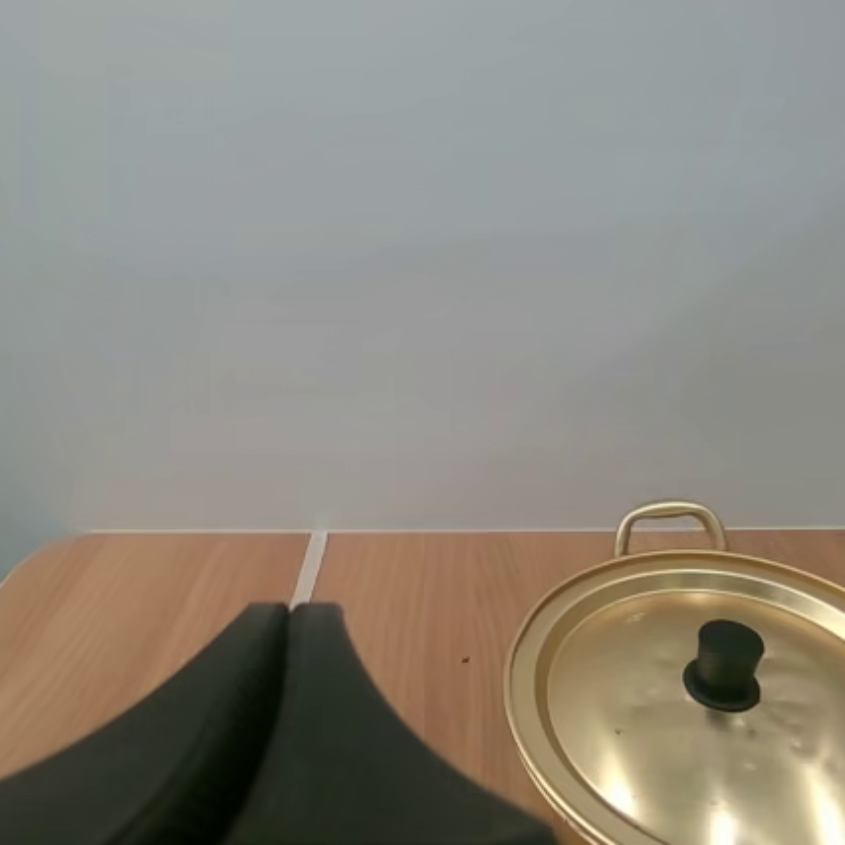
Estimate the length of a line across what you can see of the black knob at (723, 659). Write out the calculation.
Actual size ≈ 3.3 cm
Opposite edges: (720, 709), (727, 620)
Size in pixels = √((727 − 720)² + (709 − 620)²) = 89 px
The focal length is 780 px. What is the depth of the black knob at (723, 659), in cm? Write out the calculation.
Depth = focal length × actual size / size in pixels = 780 × 3.3 / 89 = 28.9 cm
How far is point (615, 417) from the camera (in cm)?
46.5
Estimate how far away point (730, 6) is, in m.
0.347
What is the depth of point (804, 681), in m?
0.295
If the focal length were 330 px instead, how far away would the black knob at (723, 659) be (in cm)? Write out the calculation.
Depth = focal length × actual size / size in pixels = 330 × 3.3 / 89 = 12.2 cm
